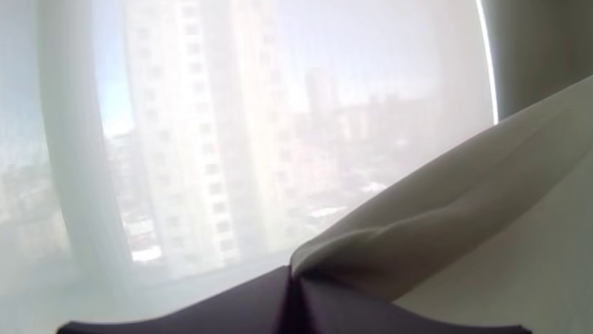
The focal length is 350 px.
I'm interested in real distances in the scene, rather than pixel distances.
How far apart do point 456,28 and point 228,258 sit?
3.368 feet

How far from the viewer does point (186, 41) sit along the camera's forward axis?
0.728 metres

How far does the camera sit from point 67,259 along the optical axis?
2.156 feet

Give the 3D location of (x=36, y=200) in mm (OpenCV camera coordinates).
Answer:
(-587, 68, 621)

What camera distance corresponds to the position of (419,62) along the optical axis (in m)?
0.981

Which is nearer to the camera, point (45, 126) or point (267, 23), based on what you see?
point (45, 126)

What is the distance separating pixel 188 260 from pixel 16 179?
463mm

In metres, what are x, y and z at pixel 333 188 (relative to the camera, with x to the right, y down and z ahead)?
(0.096, 0.056, 0.904)

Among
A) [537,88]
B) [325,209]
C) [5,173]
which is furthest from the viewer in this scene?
[537,88]

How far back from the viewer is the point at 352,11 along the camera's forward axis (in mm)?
878

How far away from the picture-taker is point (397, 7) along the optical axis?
93.4cm

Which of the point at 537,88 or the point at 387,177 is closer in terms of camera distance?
the point at 387,177

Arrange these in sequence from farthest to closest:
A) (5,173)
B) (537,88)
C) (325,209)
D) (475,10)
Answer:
(537,88) > (475,10) > (325,209) > (5,173)

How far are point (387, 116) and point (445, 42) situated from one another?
364 millimetres

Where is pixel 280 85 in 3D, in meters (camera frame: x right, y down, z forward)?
(-0.037, -0.199, 0.824)

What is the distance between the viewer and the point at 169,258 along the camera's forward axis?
2.488ft

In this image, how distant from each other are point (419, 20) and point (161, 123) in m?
0.810

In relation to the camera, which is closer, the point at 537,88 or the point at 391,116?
the point at 391,116

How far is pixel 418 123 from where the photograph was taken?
99.7 cm

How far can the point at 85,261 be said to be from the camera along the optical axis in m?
0.676

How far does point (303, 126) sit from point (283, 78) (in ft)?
0.414

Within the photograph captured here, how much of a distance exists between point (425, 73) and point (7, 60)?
1143mm

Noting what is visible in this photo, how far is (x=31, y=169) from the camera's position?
612mm
